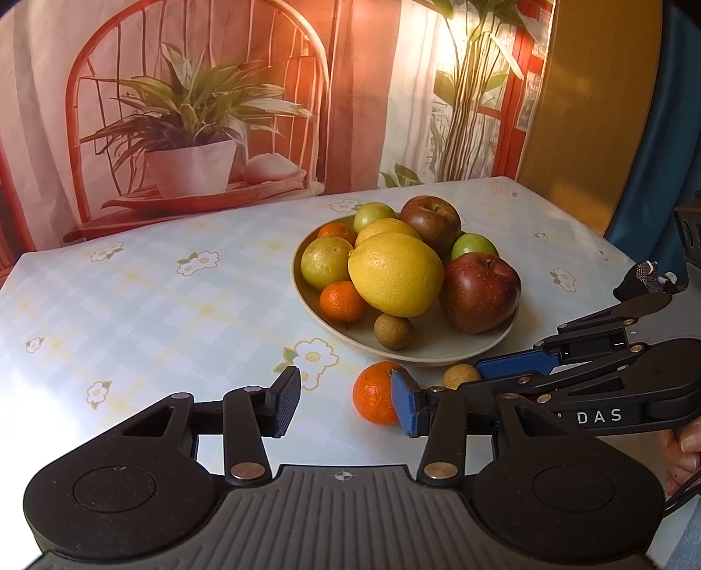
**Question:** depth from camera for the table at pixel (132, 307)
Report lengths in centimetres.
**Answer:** ~25.1 cm.

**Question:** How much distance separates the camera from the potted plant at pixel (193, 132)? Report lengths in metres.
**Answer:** ~0.394 m.

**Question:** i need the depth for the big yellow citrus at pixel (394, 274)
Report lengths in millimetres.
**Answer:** ~199 mm.

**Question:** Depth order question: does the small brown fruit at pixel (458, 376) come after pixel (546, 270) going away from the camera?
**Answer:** No.

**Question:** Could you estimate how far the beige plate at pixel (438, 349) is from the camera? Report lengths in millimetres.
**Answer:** ~235 mm.

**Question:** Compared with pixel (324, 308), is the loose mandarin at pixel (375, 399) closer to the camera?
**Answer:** Yes.

